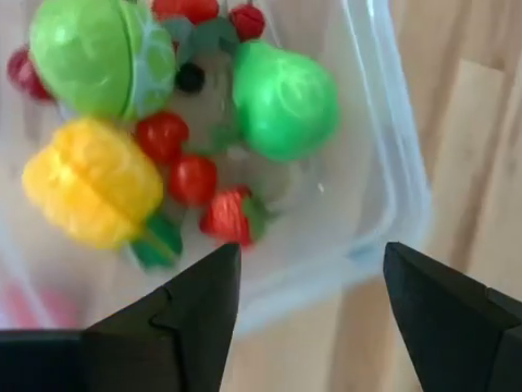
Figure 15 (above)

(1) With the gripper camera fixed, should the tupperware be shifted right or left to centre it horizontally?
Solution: left
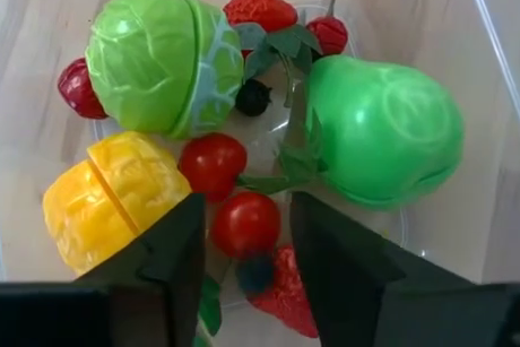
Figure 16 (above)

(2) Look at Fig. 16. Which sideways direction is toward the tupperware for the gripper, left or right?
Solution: right
